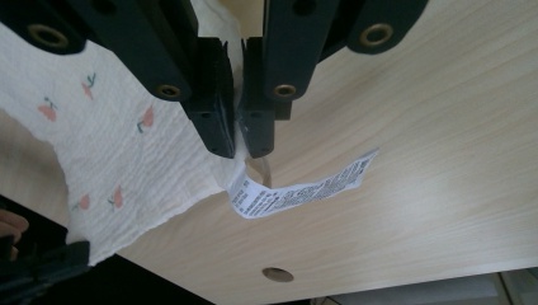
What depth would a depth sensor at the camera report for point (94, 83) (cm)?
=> 22.5 cm
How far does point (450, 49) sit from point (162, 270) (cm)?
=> 54.0 cm
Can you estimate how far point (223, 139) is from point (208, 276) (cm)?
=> 45.4 cm
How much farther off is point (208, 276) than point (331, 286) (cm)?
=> 7.6 cm
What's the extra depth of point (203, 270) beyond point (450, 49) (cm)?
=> 31.0 cm
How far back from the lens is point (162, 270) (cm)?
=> 50.9 cm
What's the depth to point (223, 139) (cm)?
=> 9.3 cm
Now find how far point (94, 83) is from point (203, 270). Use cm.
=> 35.8 cm
